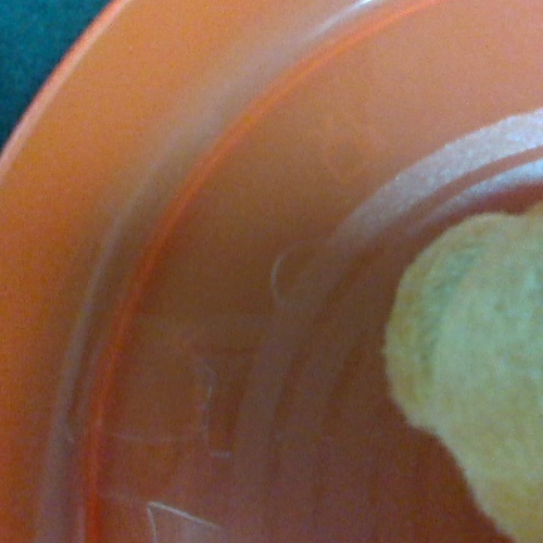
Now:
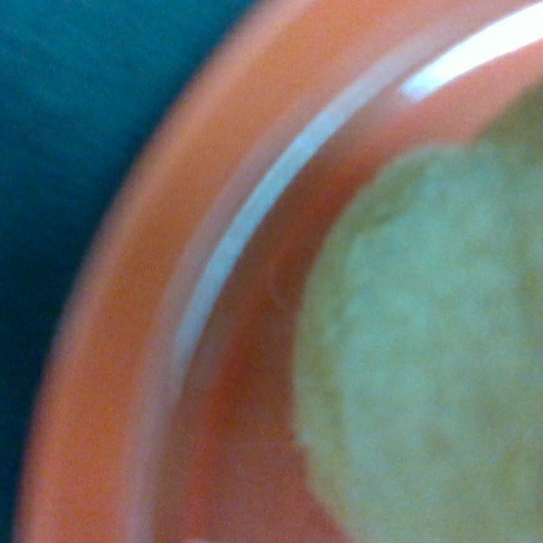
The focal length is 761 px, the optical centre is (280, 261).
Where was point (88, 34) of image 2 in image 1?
out of view
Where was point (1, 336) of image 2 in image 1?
out of view
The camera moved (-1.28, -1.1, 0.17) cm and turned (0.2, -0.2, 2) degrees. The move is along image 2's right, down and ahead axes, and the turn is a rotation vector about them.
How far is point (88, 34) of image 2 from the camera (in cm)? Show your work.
Match in image 1: out of view, so can't triangulate
Depth ≈ 10.6 cm
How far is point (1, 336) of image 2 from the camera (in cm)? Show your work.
Match in image 1: out of view, so can't triangulate
Depth ≈ 10.8 cm
